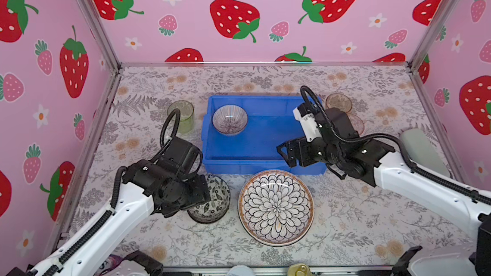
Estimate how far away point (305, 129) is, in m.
0.759
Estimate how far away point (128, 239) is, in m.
0.835
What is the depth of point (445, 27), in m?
1.103
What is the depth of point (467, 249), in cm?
52.5
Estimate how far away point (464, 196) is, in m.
0.472
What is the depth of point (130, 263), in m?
0.645
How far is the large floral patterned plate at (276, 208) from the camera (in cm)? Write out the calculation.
Actual size ≈ 19.8 cm
Edges: (249, 180), (303, 235)
Size in pixels = √((303 − 249)² + (235 − 180)²) = 77 px
Focal length ≈ 310 px
Depth = focal length × actual size ÷ size in pixels = 310 × 19.8 ÷ 77 = 79.7 cm
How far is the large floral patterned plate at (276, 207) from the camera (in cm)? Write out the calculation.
Actual size ≈ 20.9 cm
Edges: (249, 234), (303, 180)
Size in pixels = √((303 − 249)² + (234 − 180)²) = 76 px
Depth = focal length × actual size ÷ size in pixels = 310 × 20.9 ÷ 76 = 85.2 cm
